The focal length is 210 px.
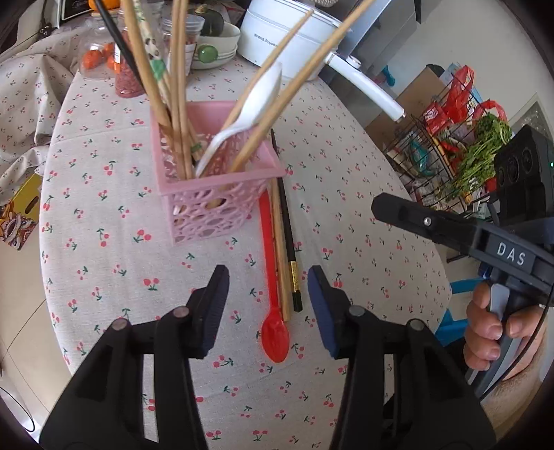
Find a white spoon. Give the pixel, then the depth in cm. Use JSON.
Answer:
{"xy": [249, 114], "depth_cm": 12.4}

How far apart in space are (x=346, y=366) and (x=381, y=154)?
1.365 ft

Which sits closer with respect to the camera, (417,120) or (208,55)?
(208,55)

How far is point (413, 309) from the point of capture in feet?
0.824

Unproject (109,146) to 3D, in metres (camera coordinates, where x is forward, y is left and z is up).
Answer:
(0.188, 0.183, 0.083)

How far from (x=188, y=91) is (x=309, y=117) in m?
0.220

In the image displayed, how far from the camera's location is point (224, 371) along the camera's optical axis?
146mm

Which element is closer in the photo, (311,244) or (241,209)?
(241,209)

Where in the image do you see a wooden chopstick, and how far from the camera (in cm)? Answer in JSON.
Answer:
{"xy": [279, 249], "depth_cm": 21.6}

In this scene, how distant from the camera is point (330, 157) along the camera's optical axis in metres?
0.328

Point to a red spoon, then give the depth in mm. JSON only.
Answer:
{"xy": [273, 311], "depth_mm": 185}

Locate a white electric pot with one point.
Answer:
[266,29]

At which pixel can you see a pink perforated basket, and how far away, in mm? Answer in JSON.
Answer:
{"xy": [215, 193], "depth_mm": 126}

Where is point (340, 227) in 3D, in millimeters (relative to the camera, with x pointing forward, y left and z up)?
(267, -95, -13)

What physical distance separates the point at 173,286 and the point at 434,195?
585 mm

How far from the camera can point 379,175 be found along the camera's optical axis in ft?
1.208

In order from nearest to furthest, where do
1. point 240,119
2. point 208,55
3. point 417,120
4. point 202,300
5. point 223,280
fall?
point 202,300, point 223,280, point 240,119, point 208,55, point 417,120

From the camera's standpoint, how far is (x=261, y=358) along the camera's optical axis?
6.43 inches

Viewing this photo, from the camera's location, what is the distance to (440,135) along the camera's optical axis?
14.76 inches

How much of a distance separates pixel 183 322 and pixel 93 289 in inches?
5.38

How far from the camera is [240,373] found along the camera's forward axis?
150 mm

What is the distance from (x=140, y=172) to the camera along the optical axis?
0.194 m
